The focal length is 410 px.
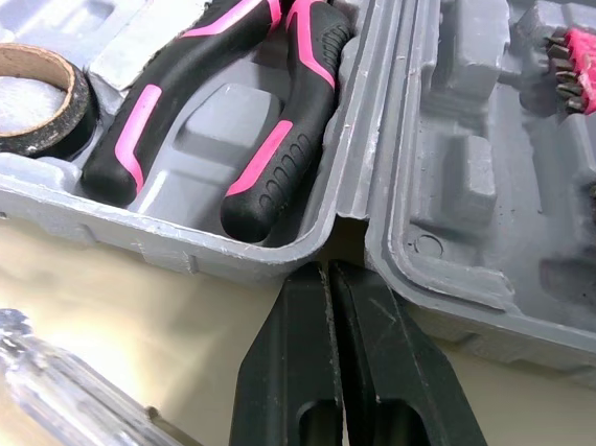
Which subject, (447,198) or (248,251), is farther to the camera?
(447,198)

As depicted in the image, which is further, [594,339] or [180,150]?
[180,150]

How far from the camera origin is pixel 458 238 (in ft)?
0.38

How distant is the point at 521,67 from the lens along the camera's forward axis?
6.30 inches

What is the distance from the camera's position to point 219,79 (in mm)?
134

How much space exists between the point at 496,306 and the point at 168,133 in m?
0.10

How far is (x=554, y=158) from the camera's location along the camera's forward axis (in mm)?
130

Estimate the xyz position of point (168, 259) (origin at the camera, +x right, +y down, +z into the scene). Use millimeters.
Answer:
(-30, 9, 96)

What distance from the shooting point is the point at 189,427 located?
86 mm

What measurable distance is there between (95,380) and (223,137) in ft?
0.23

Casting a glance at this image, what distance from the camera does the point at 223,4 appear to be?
134 mm

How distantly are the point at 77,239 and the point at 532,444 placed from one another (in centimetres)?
11.6

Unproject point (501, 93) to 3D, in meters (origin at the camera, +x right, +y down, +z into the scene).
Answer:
(0.075, -0.048, 0.154)

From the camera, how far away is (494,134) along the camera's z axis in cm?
14.2

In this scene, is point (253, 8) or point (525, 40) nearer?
point (253, 8)

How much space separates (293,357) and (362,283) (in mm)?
24

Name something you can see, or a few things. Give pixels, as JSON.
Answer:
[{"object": "clear-handled screwdriver", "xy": [48, 384]}]

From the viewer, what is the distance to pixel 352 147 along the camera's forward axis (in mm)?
100
